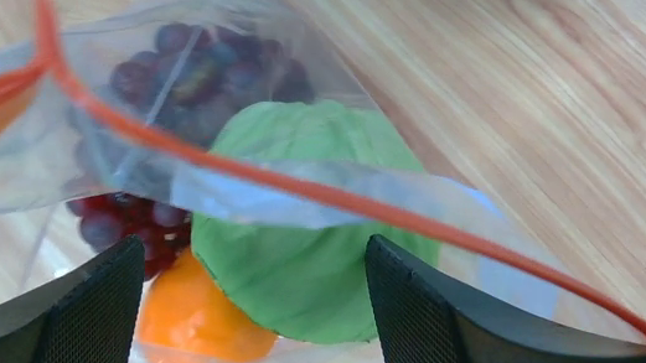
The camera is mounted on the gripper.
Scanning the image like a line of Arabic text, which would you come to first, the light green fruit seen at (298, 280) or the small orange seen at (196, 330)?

the light green fruit

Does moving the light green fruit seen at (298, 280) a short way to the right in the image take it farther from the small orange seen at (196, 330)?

yes

